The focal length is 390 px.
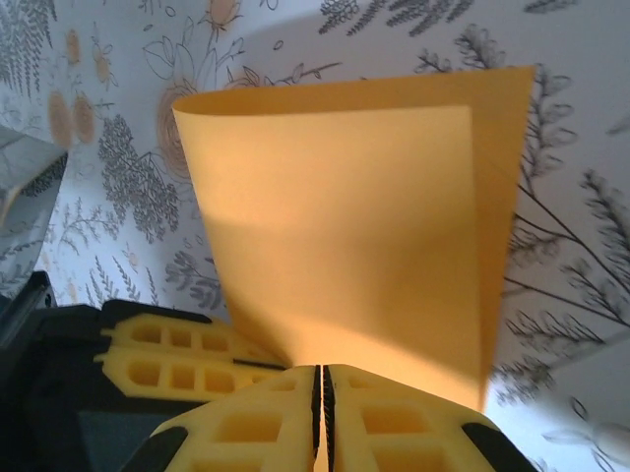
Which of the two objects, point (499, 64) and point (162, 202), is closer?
point (499, 64)

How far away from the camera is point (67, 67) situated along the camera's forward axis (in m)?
0.228

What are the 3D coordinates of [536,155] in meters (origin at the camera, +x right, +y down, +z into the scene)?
(0.047, -0.017, 0.081)

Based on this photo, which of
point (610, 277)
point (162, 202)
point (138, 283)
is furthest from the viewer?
point (138, 283)

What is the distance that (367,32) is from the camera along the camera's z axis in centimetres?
10.1

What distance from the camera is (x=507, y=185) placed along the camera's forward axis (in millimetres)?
85

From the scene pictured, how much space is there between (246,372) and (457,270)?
0.081 m

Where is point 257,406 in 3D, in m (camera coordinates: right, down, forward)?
(-0.011, 0.031, 0.070)

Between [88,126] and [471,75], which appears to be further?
[88,126]

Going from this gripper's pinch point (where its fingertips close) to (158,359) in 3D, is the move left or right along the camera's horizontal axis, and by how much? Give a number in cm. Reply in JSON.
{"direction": "left", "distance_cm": 5.2}

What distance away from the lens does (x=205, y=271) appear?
6.78 inches

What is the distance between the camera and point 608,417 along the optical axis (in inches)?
3.20

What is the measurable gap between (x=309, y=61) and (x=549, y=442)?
4.67 inches

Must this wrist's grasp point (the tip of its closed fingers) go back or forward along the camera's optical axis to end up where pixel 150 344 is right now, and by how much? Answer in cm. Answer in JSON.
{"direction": "forward", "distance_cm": 3.4}

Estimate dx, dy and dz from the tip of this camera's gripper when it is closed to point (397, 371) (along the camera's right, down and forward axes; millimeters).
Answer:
(21, 2, 14)

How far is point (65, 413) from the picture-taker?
99 mm

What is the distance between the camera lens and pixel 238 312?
0.458 ft

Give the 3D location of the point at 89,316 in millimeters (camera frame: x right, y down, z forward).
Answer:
(-78, 27, 129)

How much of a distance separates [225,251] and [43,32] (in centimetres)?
23.0

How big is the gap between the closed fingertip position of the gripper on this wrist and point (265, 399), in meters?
0.025

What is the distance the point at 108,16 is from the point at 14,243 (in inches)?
5.56

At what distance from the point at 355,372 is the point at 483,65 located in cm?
7.3

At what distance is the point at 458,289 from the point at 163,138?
14.4 centimetres

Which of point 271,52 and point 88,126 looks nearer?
point 271,52

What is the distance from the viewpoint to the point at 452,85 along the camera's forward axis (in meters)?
0.086

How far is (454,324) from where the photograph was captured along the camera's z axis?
0.094 metres

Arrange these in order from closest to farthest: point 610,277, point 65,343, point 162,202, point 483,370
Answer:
point 610,277 < point 483,370 < point 65,343 < point 162,202
